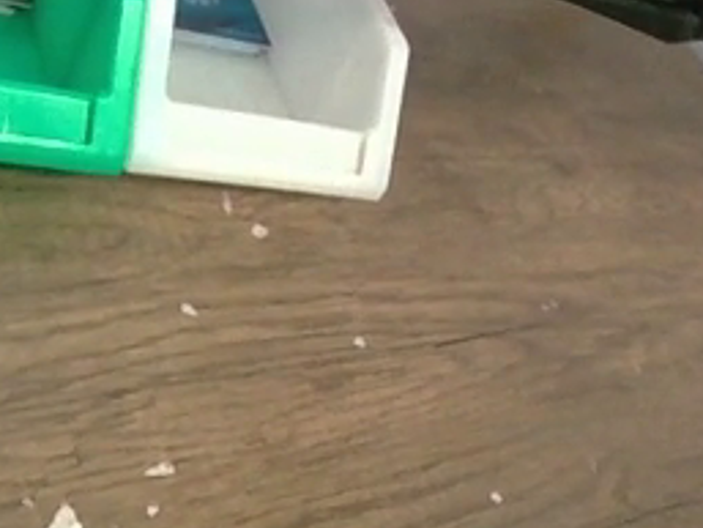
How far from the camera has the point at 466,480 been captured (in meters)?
0.430

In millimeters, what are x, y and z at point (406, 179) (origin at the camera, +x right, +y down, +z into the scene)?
(28, -43, 547)

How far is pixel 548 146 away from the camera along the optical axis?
63.4 cm

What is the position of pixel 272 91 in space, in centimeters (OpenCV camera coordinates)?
(-3.9, -8.4, 53.6)

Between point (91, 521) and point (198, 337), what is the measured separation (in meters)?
0.093

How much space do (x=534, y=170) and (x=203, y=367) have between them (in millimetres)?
274

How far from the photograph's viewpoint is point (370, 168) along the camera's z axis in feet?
1.550

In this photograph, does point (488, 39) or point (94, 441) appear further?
point (488, 39)

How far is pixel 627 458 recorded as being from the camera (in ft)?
1.588

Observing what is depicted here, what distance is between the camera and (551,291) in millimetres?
541

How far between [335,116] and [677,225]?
0.255m

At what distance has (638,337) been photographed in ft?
1.801

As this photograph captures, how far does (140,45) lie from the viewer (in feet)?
1.334

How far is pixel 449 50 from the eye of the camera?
654mm

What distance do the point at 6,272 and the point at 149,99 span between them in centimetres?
8.3

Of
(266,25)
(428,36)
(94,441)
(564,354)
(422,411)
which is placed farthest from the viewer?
(428,36)

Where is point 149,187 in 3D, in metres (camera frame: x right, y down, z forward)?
(-0.085, -0.032, 0.456)

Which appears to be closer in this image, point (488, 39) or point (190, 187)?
point (190, 187)

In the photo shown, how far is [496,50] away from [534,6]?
0.090 meters

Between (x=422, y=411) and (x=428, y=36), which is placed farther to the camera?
(x=428, y=36)

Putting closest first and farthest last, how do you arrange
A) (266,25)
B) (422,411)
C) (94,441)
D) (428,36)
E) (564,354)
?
1. (94,441)
2. (422,411)
3. (564,354)
4. (266,25)
5. (428,36)

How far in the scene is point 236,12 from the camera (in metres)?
0.554

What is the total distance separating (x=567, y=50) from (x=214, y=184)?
346mm
